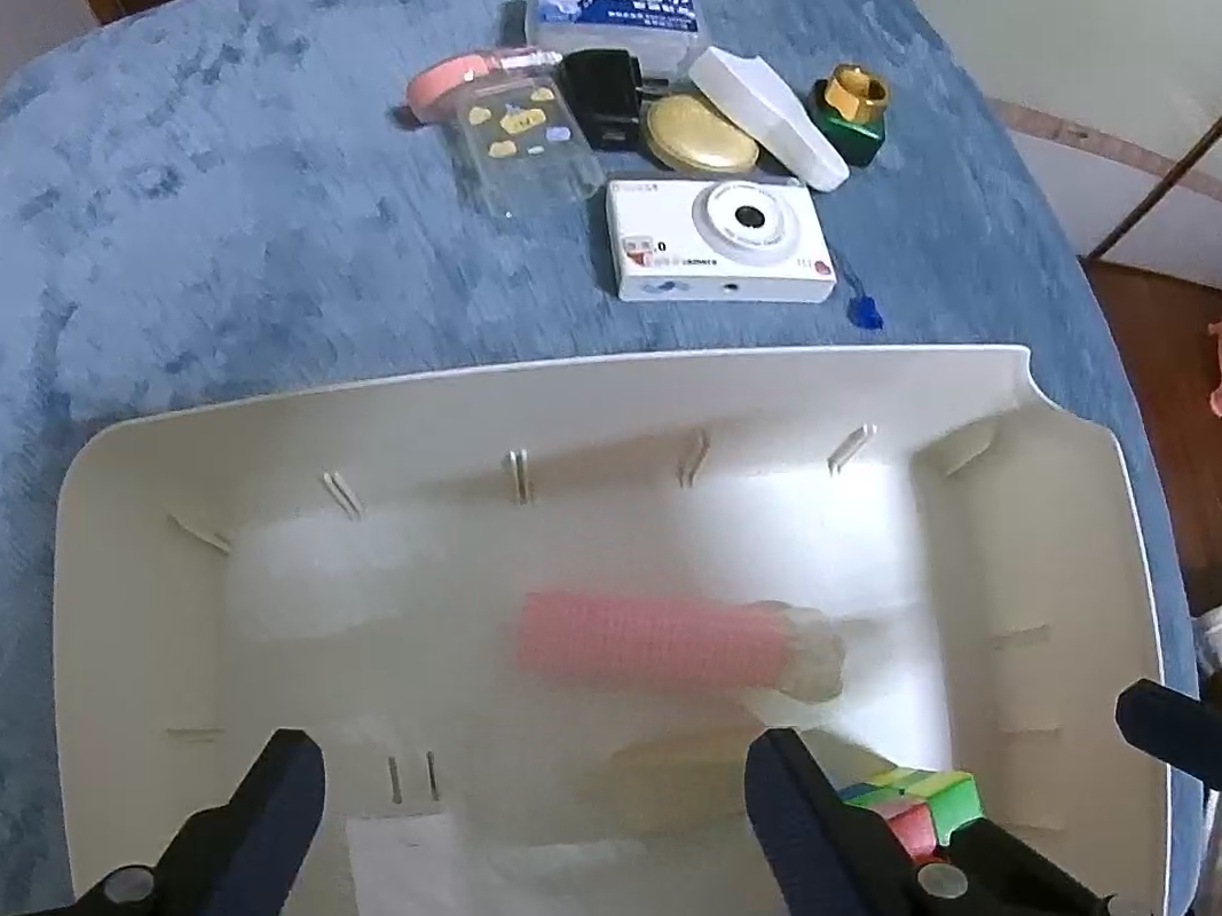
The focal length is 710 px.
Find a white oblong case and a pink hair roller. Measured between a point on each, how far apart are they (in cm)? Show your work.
White oblong case: pixel (773, 119), depth ≈ 25.4 cm
Pink hair roller: pixel (647, 652), depth ≈ 23.1 cm
Offset across the image ≈ 23.5 cm
Depth offset = 25.4 − 23.1 = 2.3 cm
Straight-line distance = √(offset across the image² + depth offset²) = √(23.5² + 2.3²) = 23.6 cm
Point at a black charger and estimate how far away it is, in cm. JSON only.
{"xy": [604, 96], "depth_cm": 26.4}
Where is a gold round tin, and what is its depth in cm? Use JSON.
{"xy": [701, 136], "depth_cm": 26.3}
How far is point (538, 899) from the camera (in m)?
0.22
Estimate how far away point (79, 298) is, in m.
0.27
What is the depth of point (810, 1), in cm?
30.9
